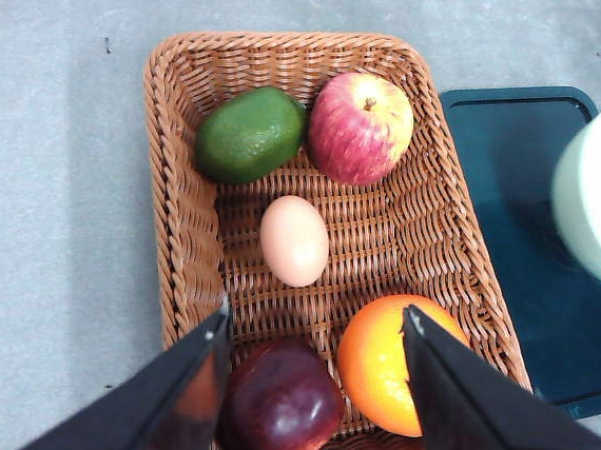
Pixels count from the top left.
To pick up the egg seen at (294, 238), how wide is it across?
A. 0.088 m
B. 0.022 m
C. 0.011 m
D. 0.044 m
D. 0.044 m
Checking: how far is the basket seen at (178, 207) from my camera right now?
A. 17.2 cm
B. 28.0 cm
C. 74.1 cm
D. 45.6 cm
B. 28.0 cm
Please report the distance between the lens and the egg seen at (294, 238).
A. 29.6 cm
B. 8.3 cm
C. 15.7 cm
A. 29.6 cm
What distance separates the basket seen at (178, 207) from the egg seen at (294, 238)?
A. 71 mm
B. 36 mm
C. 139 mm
A. 71 mm
